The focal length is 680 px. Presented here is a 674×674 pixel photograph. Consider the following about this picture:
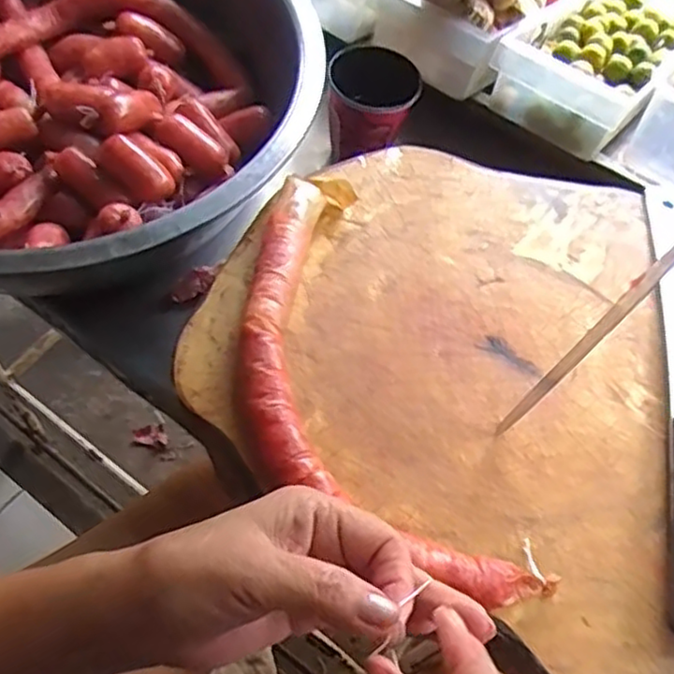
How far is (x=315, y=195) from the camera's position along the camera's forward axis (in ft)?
1.669

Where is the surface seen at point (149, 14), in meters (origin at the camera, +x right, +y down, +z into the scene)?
(-0.186, -0.314, 0.674)

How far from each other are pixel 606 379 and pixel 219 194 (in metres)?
0.300

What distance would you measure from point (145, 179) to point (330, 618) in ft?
1.310

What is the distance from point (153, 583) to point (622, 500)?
30.5 centimetres

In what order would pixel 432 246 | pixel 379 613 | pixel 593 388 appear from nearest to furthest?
1. pixel 379 613
2. pixel 593 388
3. pixel 432 246

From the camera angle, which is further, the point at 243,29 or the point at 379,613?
the point at 243,29

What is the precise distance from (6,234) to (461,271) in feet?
1.167

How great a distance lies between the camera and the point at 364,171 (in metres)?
0.559

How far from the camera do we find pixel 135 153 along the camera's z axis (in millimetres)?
540

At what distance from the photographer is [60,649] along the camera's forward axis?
0.285 meters

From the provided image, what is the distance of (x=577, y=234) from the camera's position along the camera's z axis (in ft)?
1.820

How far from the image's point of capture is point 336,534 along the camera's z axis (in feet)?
0.936

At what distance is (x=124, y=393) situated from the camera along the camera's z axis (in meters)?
1.314

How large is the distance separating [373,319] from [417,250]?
0.240 ft

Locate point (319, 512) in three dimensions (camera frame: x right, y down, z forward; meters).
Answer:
(-0.008, 0.076, 0.287)

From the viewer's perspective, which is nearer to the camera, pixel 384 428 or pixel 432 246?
pixel 384 428

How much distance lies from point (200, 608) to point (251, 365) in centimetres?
18.6

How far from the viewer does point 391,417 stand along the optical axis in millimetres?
444

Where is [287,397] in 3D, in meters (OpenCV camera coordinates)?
(-0.031, 0.038, 0.415)

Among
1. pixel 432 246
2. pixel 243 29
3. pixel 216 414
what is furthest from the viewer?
pixel 243 29

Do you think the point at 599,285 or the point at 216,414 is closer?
the point at 216,414

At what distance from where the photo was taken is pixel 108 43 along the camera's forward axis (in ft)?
2.042
